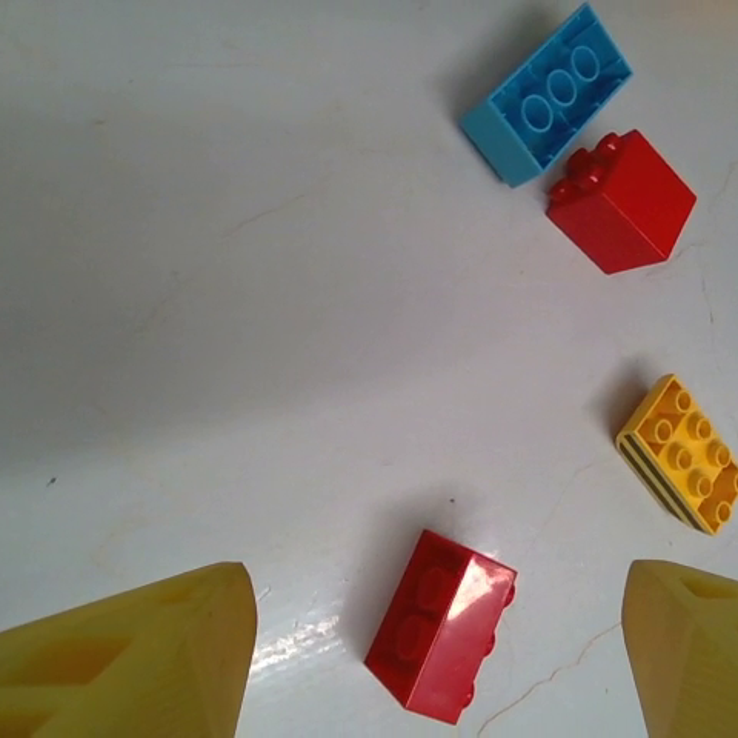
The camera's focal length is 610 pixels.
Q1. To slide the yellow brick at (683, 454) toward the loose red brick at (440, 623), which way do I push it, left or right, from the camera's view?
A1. left

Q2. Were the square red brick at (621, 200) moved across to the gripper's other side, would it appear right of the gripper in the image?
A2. no

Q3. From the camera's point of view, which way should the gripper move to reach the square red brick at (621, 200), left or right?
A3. right

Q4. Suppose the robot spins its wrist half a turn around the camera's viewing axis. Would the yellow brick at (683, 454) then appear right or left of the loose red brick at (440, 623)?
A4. left

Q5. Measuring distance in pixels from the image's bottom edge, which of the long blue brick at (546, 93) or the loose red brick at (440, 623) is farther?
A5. the long blue brick

